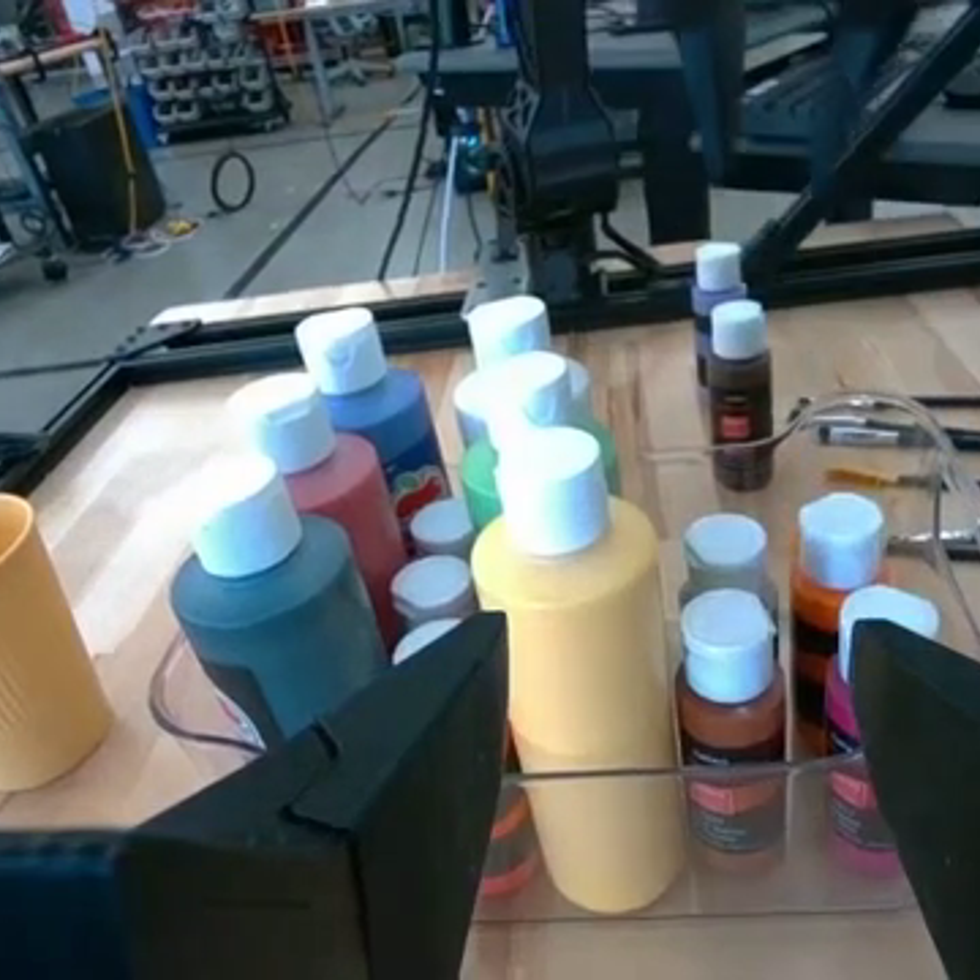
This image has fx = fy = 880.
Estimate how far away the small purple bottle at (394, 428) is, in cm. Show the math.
Real size ≈ 7.9 cm
Endpoints: (316, 315), (442, 497)
Size in the image = √((442 - 316)² + (497 - 315)²) = 221 px
Depth = focal length × real size / size in the image = 880 × 7.9 / 221 = 31.5 cm
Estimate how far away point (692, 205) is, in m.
0.922
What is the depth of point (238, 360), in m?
0.708
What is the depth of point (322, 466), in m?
0.276
